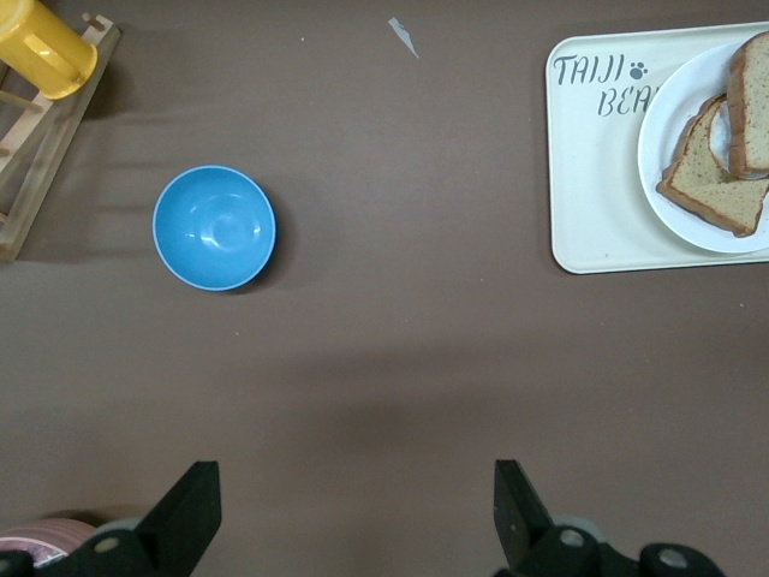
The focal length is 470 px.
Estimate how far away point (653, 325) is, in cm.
55.0
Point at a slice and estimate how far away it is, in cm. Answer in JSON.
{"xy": [749, 69], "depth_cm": 47.1}
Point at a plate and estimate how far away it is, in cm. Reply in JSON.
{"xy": [701, 78], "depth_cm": 51.1}
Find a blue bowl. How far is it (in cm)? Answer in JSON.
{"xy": [214, 219], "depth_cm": 53.6}
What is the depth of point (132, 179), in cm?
54.7
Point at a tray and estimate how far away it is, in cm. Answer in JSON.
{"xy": [602, 78], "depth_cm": 52.6}
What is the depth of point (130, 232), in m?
0.553
